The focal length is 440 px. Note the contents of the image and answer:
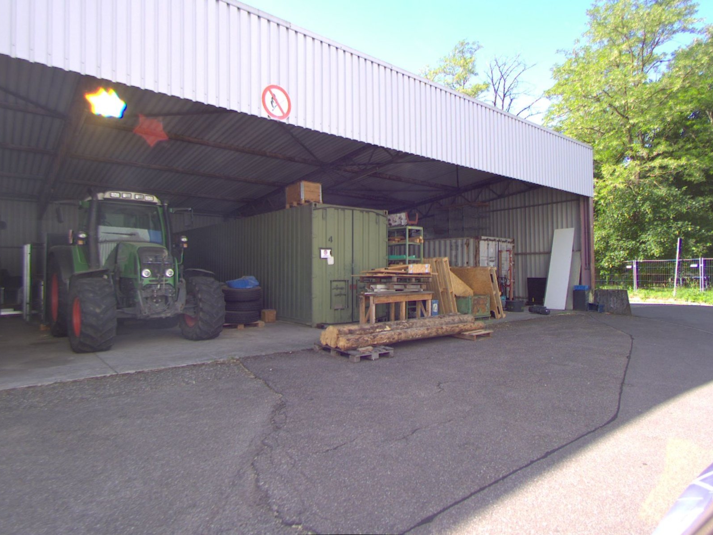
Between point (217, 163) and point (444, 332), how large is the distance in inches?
397

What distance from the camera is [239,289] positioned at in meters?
10.1

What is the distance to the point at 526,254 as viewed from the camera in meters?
17.7

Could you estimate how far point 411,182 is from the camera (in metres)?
18.9

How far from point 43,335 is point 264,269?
17.0 feet

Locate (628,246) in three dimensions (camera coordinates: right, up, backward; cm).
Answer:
(1507, 110, -2468)

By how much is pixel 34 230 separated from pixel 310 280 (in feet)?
43.7

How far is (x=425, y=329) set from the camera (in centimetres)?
816

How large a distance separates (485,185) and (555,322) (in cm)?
881

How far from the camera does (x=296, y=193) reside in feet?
35.7

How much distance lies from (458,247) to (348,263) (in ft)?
24.2

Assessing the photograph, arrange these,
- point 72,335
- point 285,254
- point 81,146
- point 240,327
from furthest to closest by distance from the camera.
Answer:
1. point 81,146
2. point 285,254
3. point 240,327
4. point 72,335

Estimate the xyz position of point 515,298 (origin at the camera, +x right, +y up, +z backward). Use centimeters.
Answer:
(587, -109, -1638)

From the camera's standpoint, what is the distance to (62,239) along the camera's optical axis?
10.4 metres

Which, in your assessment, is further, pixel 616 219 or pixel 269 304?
pixel 616 219

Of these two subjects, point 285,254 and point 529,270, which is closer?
point 285,254

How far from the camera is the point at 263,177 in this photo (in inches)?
659

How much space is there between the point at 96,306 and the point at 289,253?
4790 millimetres

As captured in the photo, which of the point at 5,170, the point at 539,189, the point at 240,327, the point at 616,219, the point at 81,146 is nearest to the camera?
the point at 240,327

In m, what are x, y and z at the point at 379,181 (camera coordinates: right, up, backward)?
(0.98, 3.46, -18.53)

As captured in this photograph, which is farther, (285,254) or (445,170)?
(445,170)

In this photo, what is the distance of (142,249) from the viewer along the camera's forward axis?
7.85 m

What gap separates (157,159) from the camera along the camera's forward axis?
1409 cm
